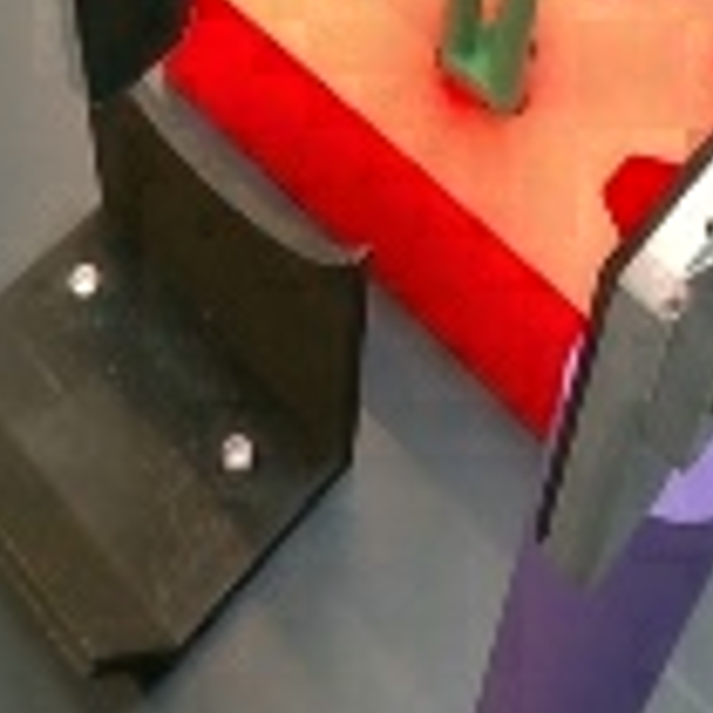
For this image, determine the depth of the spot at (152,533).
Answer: Around 31.8 cm.
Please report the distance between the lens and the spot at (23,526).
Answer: 29.3 cm from the camera.
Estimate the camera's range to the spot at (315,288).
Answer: 30.1 cm or so.
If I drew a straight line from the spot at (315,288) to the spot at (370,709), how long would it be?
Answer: It comes to 9.2 cm.
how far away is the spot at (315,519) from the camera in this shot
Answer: I'd estimate 33.1 cm.
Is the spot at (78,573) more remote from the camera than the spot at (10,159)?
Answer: Nope.
